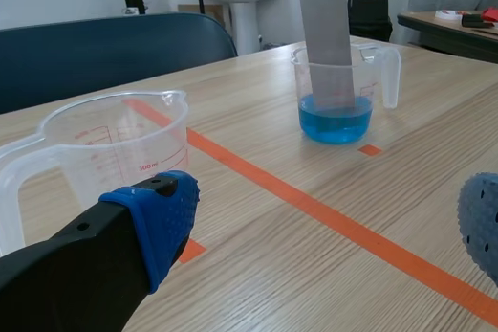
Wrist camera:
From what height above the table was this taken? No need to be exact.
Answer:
about 18 centimetres
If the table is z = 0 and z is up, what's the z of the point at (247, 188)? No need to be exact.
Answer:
about 0 centimetres
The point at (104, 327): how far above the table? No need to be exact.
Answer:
about 11 centimetres
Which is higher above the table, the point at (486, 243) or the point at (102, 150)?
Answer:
the point at (486, 243)
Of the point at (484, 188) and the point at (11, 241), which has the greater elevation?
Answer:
the point at (484, 188)
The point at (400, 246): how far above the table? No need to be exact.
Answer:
about 0 centimetres
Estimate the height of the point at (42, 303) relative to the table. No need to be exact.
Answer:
about 13 centimetres
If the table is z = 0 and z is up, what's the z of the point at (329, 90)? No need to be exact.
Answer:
about 6 centimetres
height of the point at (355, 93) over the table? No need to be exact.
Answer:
about 6 centimetres
